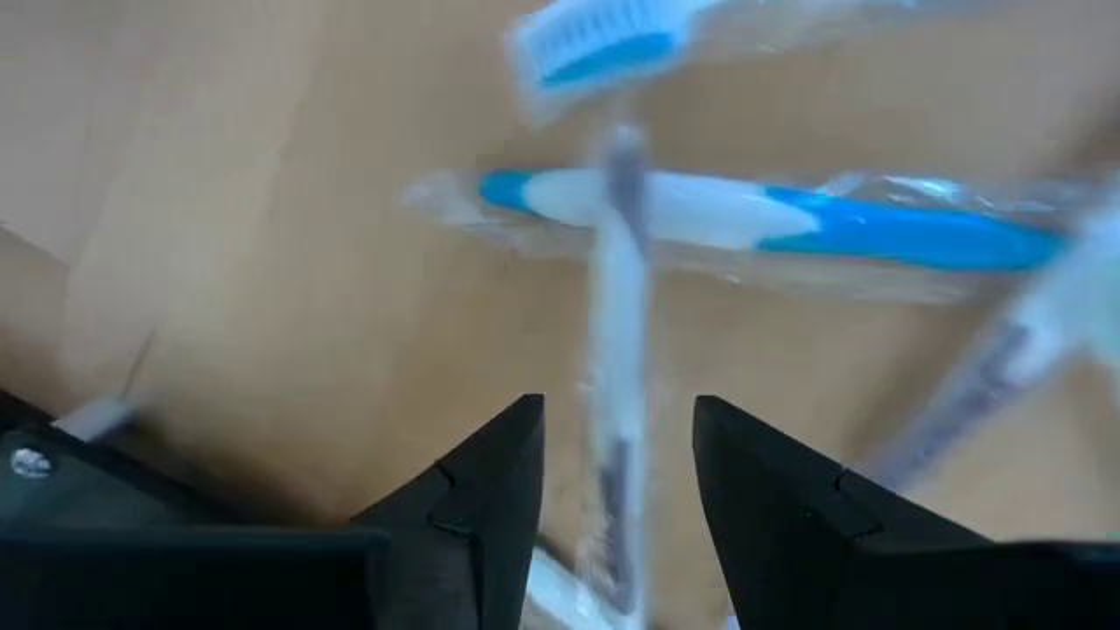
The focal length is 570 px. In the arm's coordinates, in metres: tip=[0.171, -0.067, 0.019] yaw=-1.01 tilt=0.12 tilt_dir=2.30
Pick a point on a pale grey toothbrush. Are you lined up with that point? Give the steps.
Pale grey toothbrush: at (609, 436)
Where the gripper would land: (620, 369)
Offset right in the image ≈ -0.002 m
Offset up in the image ≈ -0.016 m
Image right, in the arm's axes = (cos(yaw), sin(yaw)) = (cos(-1.01), sin(-1.01)) = (0.532, -0.847)
Image up, in the arm's axes = (-sin(yaw), cos(yaw)) = (0.847, 0.532)
Move = offset right × image right + offset up × image up = -0.002 × (0.532, -0.847) + (-0.016) × (0.847, 0.532) = (-0.015, -0.007) m
New position = tip + move = (0.171, -0.067) + (-0.015, -0.007) = (0.156, -0.074) m
Length of the move = √((-0.015)² + (-0.007)²) = 0.017 m
Lined up (within 0.02 m)? 0.017 < 0.02, so yes
